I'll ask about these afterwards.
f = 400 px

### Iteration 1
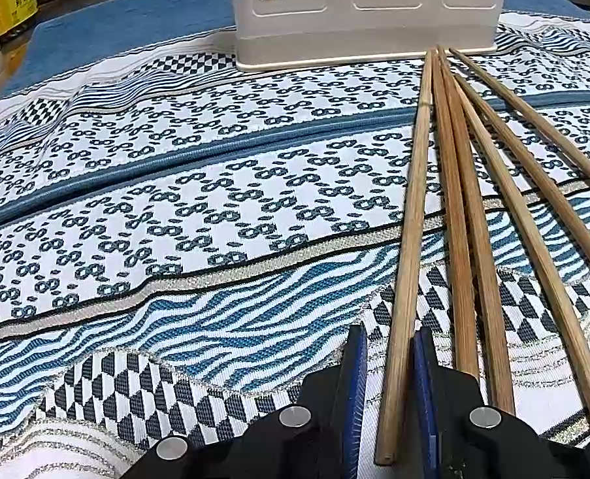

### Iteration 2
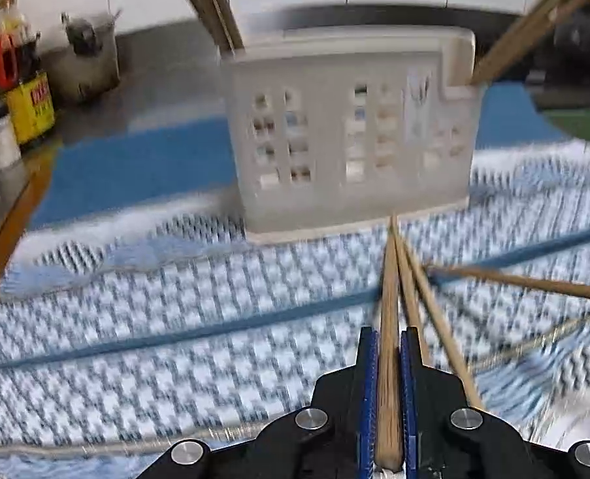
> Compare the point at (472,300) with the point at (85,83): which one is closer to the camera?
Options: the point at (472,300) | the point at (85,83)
the point at (472,300)
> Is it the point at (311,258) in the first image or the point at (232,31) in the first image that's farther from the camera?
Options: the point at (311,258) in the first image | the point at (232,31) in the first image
the point at (232,31) in the first image
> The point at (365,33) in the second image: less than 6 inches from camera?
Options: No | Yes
No
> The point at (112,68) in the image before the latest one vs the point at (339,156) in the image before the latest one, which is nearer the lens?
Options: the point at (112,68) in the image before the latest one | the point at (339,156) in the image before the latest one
the point at (339,156) in the image before the latest one
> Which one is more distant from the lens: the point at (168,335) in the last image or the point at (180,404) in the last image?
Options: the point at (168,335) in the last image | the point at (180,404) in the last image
the point at (168,335) in the last image
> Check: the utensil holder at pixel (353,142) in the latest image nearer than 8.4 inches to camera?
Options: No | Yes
No
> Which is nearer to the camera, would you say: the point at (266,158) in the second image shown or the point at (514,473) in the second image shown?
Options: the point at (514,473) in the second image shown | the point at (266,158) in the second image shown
the point at (514,473) in the second image shown
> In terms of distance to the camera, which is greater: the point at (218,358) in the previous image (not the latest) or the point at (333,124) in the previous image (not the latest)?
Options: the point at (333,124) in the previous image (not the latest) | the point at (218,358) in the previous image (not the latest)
the point at (333,124) in the previous image (not the latest)
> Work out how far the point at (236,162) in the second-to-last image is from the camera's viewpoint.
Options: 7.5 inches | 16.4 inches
7.5 inches
